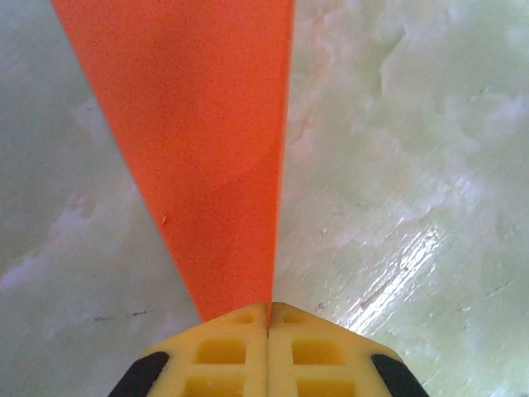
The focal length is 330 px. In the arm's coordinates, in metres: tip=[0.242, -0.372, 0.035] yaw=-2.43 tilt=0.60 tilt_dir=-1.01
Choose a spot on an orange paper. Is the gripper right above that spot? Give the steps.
Orange paper: at (207, 123)
Going straight down, the gripper lands at: (262, 287)
Gap right in the image ≈ -0.020 m
Gap up in the image ≈ 0.057 m
Image right, in the arm's axes = (cos(yaw), sin(yaw)) = (cos(-2.43), sin(-2.43)) = (-0.757, -0.653)
Image up, in the arm's axes = (-sin(yaw), cos(yaw)) = (0.653, -0.757)
Move = gap right × image right + gap up × image up = -0.020 × (-0.757, -0.653) + 0.057 × (0.653, -0.757) = (0.052, -0.030) m
New position = tip + move = (0.242, -0.372) + (0.052, -0.030) = (0.294, -0.402) m
Length of the move = √(0.052² + (-0.030)²) = 0.060 m
Lined up (within 0.02 m)? 0.060 ≥ 0.02, so no
